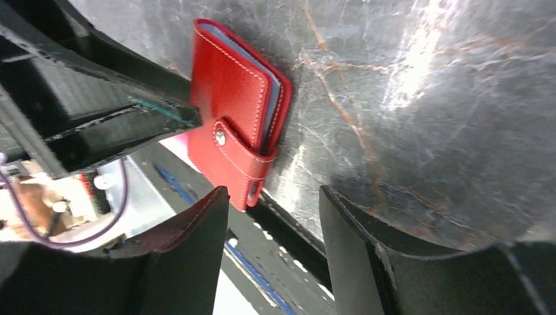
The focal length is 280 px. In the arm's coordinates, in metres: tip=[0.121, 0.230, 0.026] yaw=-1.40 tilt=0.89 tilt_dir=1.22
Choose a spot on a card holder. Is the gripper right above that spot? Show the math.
Card holder: at (233, 104)
Where the gripper would land: (302, 176)
Error right in the picture ≈ -0.038 m
Error up in the picture ≈ 0.038 m
Picture right, in the arm's axes = (cos(yaw), sin(yaw)) = (cos(-1.40), sin(-1.40)) = (0.170, -0.985)
Picture up, in the arm's axes = (-sin(yaw), cos(yaw)) = (0.985, 0.170)
Move = error right · picture right + error up · picture up = -0.038 · (0.170, -0.985) + 0.038 · (0.985, 0.170) = (0.031, 0.044) m
Target = tip + move = (0.121, 0.230) + (0.031, 0.044) = (0.152, 0.274) m
Length of the move = √(0.031² + 0.044²) = 0.054 m
Lined up (within 0.02 m)? 0.054 ≥ 0.02, so no
